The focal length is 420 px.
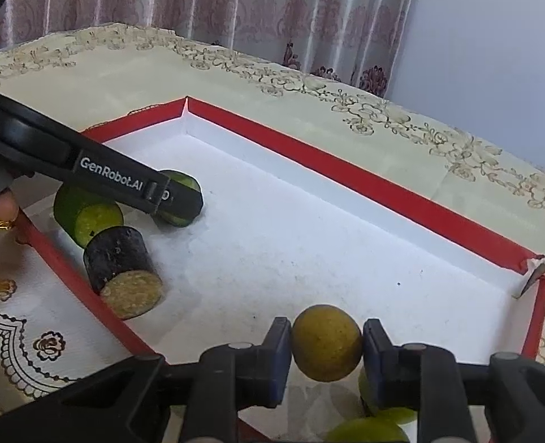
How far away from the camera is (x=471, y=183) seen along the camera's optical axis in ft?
1.25

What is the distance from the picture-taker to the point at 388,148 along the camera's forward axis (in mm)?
409

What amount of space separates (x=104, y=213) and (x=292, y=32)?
99.5 centimetres

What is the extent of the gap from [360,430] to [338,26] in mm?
1166

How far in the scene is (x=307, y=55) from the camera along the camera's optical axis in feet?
3.75

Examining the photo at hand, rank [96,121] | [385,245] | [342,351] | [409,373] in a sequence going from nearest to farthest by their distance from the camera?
[409,373], [342,351], [385,245], [96,121]

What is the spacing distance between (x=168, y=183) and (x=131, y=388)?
0.474 ft

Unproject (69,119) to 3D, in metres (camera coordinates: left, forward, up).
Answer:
(0.205, 0.378, 0.101)

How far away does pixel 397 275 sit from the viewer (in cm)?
25.3

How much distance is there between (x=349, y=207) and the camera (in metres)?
0.30

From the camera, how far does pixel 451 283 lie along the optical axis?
9.87 inches

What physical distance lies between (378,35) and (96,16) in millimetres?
816

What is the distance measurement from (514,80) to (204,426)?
43.95 inches

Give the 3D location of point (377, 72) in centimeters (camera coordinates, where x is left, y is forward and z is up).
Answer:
(-32.3, 124.9, 47.7)

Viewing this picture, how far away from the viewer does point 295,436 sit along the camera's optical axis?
6.47 inches

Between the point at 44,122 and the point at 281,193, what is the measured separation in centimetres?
19.7

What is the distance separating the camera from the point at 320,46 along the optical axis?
1.14m

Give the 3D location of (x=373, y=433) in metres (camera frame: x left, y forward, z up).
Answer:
(-0.035, 0.139, -0.079)

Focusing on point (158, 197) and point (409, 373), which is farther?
point (158, 197)

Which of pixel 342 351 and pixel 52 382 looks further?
pixel 52 382

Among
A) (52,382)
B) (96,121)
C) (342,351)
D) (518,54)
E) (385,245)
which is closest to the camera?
(342,351)

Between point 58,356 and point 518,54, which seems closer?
point 58,356

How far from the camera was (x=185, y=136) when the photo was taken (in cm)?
36.4
